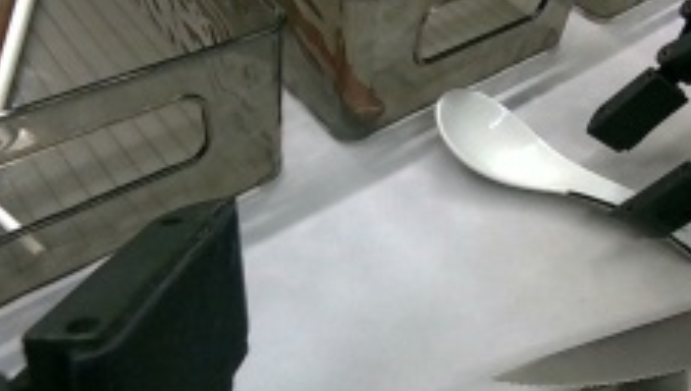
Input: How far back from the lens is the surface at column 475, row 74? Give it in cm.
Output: 31.8
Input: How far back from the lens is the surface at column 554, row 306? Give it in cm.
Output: 24.7
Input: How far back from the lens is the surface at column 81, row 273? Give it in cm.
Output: 24.6
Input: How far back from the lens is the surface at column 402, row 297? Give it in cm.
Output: 24.7
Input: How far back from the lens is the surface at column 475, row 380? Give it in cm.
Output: 22.7
